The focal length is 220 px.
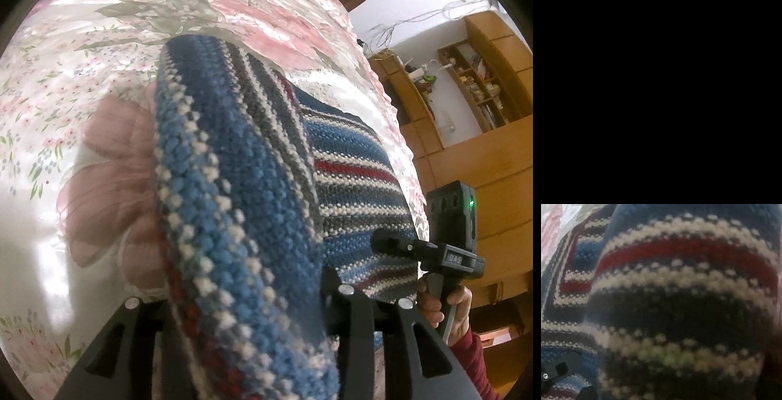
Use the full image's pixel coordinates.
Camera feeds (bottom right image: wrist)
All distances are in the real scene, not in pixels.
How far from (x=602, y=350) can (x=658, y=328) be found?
22 millimetres

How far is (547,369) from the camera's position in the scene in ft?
0.536

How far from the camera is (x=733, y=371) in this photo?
5.9 cm

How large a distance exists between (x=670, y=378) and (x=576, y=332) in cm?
14.2

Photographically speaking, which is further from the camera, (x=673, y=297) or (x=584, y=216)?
(x=584, y=216)

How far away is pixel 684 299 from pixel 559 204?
55.4cm

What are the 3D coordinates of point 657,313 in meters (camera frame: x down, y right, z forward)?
(0.003, -0.001, 0.057)

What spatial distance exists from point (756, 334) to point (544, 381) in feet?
0.577

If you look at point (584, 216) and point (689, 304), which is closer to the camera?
point (689, 304)

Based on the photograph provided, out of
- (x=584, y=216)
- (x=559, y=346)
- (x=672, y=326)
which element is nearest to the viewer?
(x=672, y=326)

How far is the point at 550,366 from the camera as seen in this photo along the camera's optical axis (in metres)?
0.164

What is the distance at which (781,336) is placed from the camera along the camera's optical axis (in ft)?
0.326

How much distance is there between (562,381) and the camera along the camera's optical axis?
0.546 feet

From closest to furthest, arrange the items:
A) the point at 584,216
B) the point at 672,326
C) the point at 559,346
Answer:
1. the point at 672,326
2. the point at 559,346
3. the point at 584,216

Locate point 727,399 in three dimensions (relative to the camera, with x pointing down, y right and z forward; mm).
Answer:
(29, 19, 59)

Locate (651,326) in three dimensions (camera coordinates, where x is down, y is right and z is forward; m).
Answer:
(0.006, -0.003, 0.057)

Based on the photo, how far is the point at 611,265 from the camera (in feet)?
0.240

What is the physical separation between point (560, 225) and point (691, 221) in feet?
1.419

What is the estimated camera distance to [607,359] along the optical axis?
0.065 m

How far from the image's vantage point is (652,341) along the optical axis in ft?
0.184

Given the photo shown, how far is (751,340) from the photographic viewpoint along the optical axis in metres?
0.062

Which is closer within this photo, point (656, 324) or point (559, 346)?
point (656, 324)
